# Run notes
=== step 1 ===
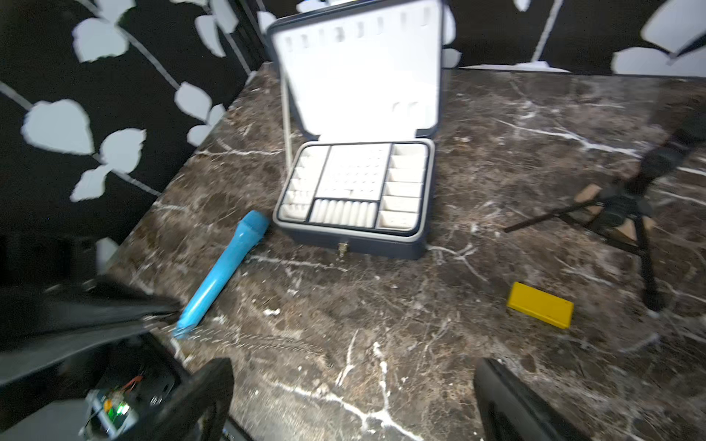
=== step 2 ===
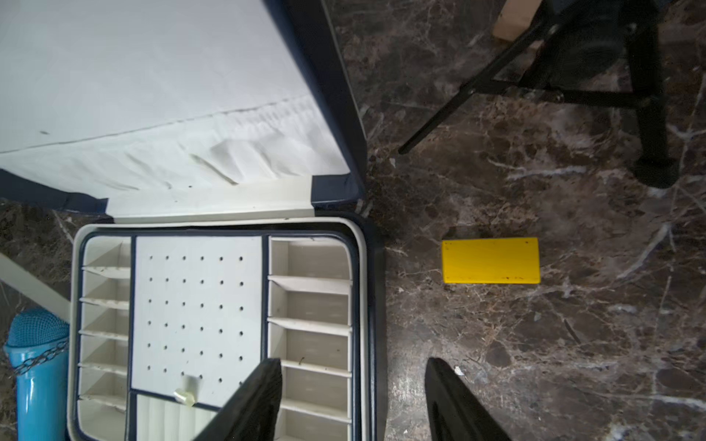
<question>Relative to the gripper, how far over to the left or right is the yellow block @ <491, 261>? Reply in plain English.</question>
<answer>The left/right gap between the gripper fingers and the yellow block @ <491, 261> measures 0.096 metres right.</answer>
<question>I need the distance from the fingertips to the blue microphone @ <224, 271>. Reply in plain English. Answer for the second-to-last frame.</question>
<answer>The blue microphone @ <224, 271> is located 0.405 metres from the end effector's fingertips.</answer>
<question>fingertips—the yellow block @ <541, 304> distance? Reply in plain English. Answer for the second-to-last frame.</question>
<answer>Straight-line range from the fingertips to the yellow block @ <541, 304>: 0.305 metres.</answer>
